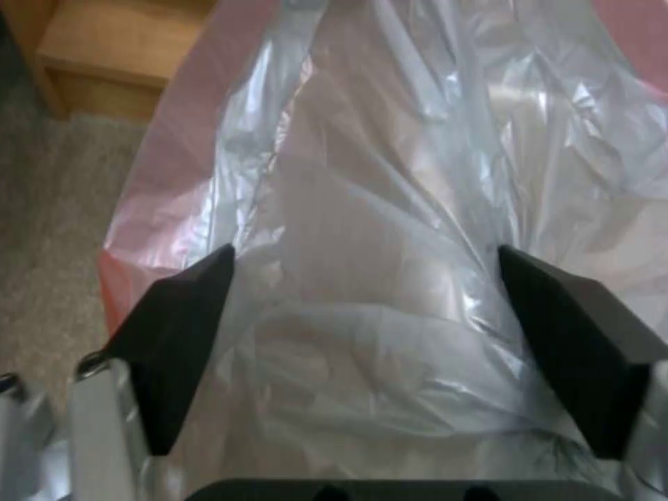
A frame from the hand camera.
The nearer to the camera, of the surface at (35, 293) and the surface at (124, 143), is the surface at (35, 293).
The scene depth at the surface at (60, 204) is 0.360 meters.
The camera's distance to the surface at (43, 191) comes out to 0.359 meters.
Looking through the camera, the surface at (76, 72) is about 0.351 meters away.
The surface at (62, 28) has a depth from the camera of 0.353 meters.
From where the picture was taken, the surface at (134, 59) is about 0.363 meters away.
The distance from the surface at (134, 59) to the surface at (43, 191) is 0.144 meters.
